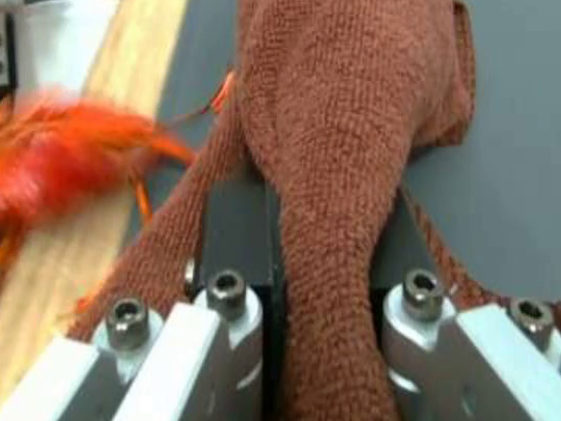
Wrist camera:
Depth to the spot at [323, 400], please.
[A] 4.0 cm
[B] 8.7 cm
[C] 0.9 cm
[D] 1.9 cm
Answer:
B
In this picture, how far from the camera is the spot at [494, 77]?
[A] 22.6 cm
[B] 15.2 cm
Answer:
A
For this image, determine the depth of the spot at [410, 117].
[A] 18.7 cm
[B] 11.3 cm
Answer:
B
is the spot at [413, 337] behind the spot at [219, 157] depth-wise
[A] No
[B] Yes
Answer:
A
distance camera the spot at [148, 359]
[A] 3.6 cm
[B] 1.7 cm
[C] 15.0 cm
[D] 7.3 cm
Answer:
D
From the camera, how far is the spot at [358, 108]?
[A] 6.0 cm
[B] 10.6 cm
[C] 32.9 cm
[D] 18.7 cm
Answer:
B
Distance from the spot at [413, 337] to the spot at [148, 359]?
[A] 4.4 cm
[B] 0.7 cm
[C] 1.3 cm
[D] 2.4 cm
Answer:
A
